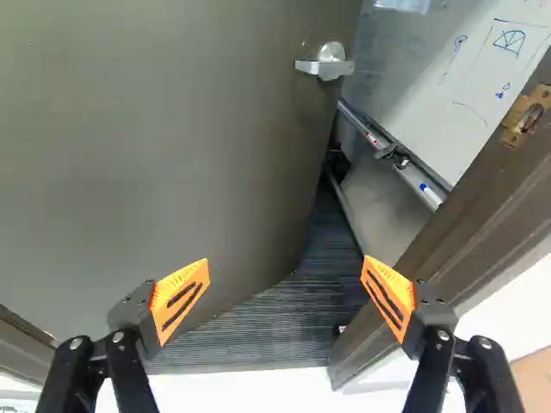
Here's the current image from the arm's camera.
does the spot at pixel (312, 166) sit further than 53 centimeters away from the lens
=> Yes
Measure the straight-line distance from the spot at pixel (252, 343) to the spot at pixel (393, 29).
=> 166.2 centimeters
Distance to the spot at pixel (312, 131) exceeds distance to the spot at pixel (65, 175) by how much?
=> 25.8 centimeters
Checking: how far is the spot at pixel (312, 166) from the spot at pixel (182, 46)?
=> 49.5 centimeters
Determine the distance from the spot at pixel (312, 131) to the spot at pixel (65, 175).
=> 61.0 centimeters
